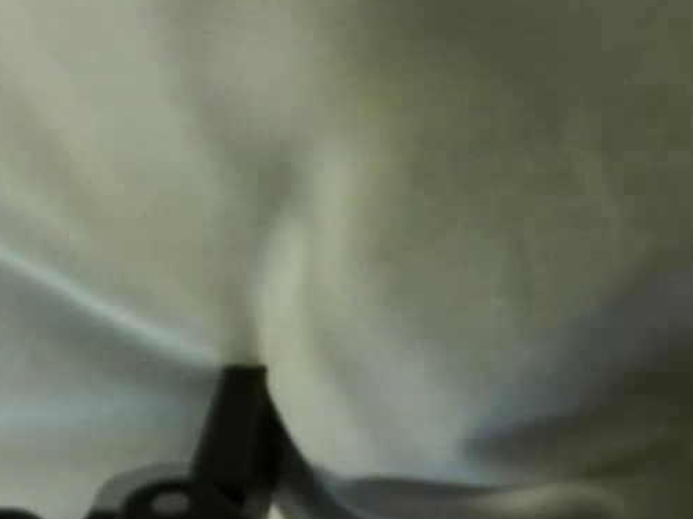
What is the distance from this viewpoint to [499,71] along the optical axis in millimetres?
131

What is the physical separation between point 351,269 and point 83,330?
0.158 ft

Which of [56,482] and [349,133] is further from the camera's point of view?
[56,482]

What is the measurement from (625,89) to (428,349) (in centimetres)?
4.3

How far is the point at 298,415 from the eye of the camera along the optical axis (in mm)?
142

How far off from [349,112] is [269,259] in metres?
0.025

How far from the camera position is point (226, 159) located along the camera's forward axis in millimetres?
141

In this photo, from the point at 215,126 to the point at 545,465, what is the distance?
6.5 centimetres

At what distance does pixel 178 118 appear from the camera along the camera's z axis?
14.0 cm

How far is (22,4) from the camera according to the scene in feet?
0.455

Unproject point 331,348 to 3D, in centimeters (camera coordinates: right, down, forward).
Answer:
(-0.2, 1.2, 13.7)

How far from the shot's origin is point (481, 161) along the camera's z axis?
132mm

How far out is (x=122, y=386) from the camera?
0.520 feet

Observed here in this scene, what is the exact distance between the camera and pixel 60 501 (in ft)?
0.546

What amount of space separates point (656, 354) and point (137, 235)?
2.98 inches

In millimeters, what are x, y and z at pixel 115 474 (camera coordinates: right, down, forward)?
(-37, 35, 164)

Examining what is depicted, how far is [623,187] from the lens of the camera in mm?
135

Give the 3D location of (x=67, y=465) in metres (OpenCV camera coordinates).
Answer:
(-0.045, 0.033, 0.163)

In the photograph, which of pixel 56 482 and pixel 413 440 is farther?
pixel 56 482

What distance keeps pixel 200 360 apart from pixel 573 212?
6.1cm
